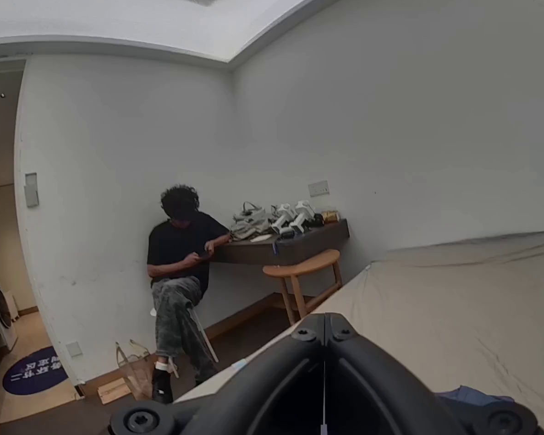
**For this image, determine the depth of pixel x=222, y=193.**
roughly 220.7 cm

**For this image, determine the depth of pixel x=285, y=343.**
roughly 8.7 cm

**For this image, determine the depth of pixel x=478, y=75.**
roughly 95.9 cm

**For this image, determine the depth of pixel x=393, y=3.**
roughly 117.8 cm

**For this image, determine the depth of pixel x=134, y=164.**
roughly 176.7 cm

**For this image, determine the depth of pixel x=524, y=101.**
roughly 80.4 cm

